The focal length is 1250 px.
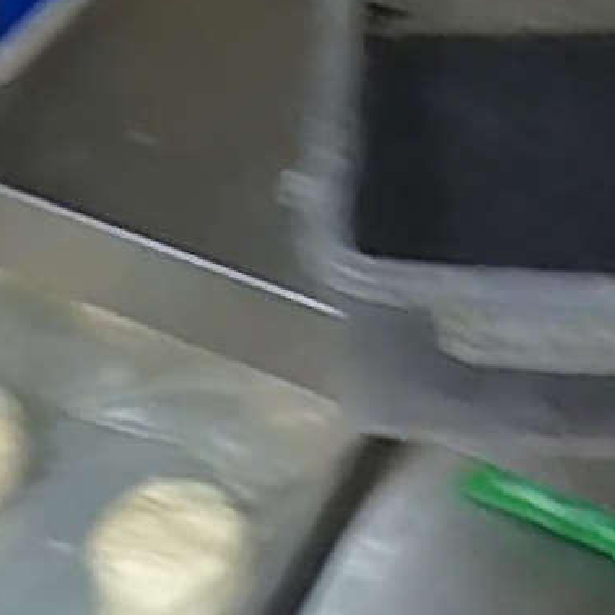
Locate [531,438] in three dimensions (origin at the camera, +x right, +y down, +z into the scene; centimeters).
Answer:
(5.7, 3.3, 32.4)

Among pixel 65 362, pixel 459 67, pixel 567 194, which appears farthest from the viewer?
pixel 65 362

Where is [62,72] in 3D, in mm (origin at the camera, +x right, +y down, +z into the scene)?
(-90, -86, 450)

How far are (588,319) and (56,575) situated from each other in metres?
0.424

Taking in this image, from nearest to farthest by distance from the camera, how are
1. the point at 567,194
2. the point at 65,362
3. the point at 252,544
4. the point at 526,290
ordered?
the point at 526,290
the point at 567,194
the point at 252,544
the point at 65,362

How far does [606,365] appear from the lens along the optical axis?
28.1 centimetres

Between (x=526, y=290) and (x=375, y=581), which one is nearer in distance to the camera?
(x=526, y=290)

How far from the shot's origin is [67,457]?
0.679m

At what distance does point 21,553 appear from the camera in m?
0.642

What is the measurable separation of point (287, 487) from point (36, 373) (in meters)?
0.174

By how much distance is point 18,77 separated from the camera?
44.0 centimetres

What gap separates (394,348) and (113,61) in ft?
0.618

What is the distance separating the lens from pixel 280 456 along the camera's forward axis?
608 millimetres

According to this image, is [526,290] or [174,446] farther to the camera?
[174,446]

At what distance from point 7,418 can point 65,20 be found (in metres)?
0.258

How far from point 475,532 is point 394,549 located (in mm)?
48

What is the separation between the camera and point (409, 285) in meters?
0.277

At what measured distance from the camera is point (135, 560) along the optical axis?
59.5cm

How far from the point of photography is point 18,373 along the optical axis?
692 millimetres

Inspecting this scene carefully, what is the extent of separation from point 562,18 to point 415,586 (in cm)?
38.7

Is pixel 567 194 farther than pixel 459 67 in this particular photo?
No

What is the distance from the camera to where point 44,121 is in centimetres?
43.1

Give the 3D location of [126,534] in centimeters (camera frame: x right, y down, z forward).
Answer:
(-8.8, 11.0, 60.4)
